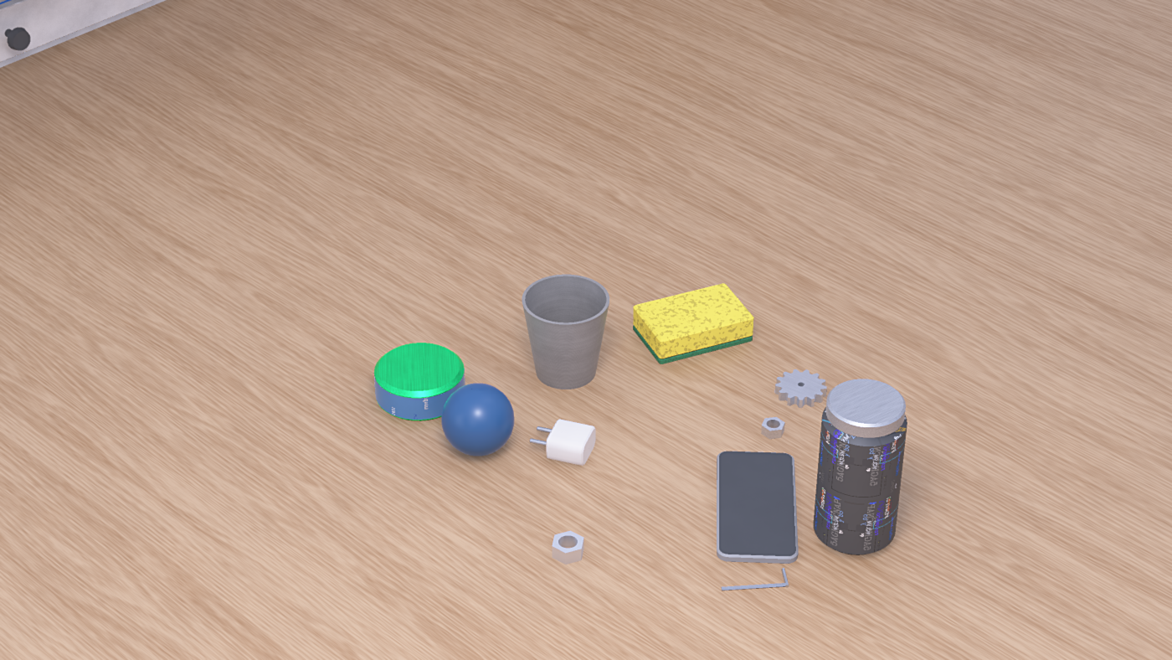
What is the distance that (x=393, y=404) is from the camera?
2.110 meters

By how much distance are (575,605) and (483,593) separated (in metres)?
0.080

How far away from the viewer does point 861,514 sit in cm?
193.2

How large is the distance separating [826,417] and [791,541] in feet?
0.410

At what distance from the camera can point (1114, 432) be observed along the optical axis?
2107mm

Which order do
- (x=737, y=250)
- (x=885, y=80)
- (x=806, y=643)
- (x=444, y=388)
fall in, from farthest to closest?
(x=885, y=80) > (x=737, y=250) > (x=444, y=388) > (x=806, y=643)

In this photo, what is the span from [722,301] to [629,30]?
62.2cm

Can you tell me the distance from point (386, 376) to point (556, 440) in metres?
0.179

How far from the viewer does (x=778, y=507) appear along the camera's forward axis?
200.6 cm

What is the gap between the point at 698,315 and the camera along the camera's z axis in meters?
2.207

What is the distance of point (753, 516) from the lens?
1996mm

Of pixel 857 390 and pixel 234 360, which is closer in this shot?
pixel 857 390

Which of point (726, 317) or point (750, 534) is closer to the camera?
point (750, 534)

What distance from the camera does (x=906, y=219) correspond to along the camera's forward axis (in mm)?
2402

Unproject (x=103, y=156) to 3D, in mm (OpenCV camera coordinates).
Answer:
(-534, -192, 2502)

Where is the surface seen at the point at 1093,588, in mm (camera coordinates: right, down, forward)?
(434, 221, 1933)

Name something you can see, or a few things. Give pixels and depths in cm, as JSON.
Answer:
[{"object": "jar", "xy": [860, 466], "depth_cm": 190.2}, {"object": "charger", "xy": [568, 441], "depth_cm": 205.4}]

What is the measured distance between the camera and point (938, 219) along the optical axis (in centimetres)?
240.4
